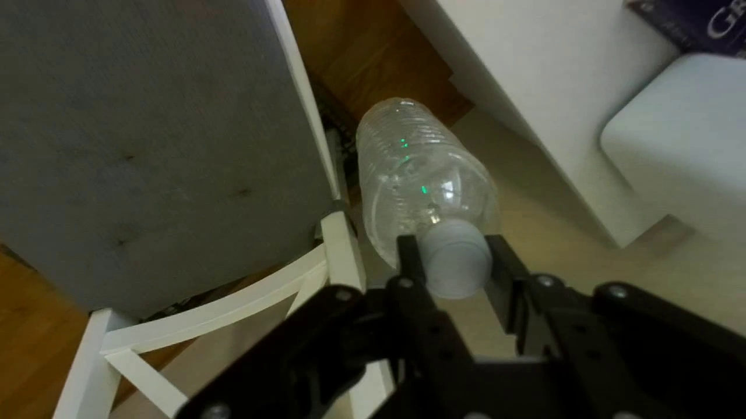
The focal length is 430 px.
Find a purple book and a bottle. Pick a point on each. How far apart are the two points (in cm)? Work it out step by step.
Purple book: at (703, 25), depth ≈ 32.2 cm
Bottle: at (428, 190), depth ≈ 18.4 cm
Difference in the image plane ≈ 25.9 cm
Depth difference = 32.2 - 18.4 = 13.8 cm
Total distance = sqrt(difference in the image plane^2 + depth difference^2) = sqrt(25.9^2 + 13.8^2) = 29.3 cm
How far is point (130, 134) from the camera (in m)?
0.46
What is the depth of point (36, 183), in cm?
47.2
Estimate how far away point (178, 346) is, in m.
1.16
